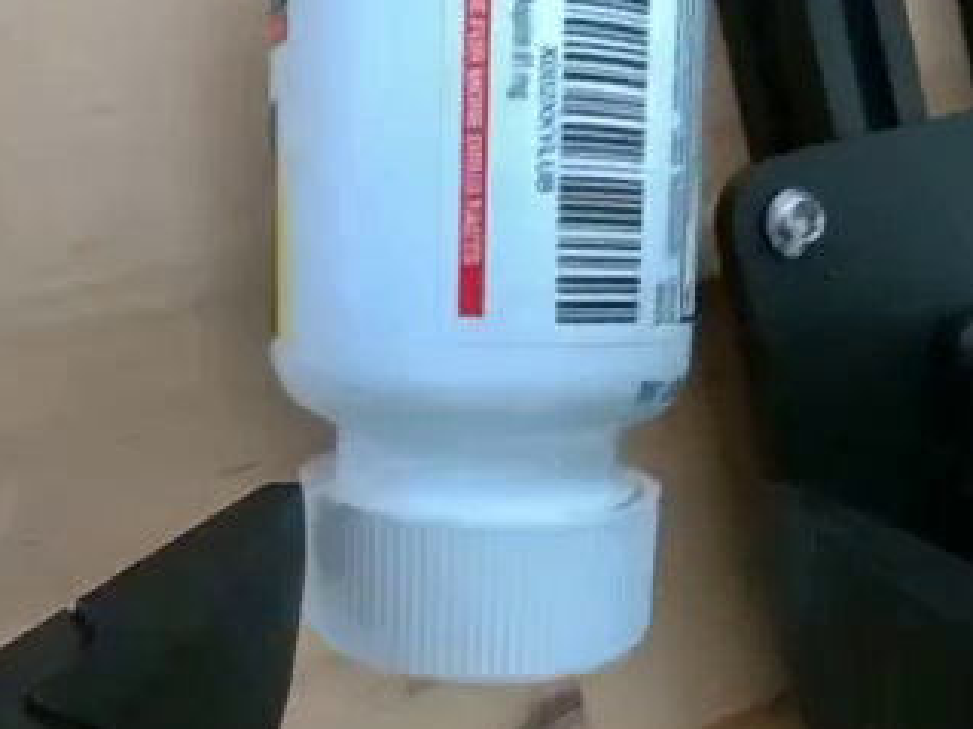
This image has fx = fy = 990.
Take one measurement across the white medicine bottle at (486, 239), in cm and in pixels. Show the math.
Real size ≈ 4.6 cm
Edges: (279, 239), (696, 239)
Size in pixels = 696 − 279 = 417 px
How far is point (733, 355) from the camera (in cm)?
16.4
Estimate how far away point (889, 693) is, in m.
0.081
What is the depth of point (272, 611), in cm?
9.1
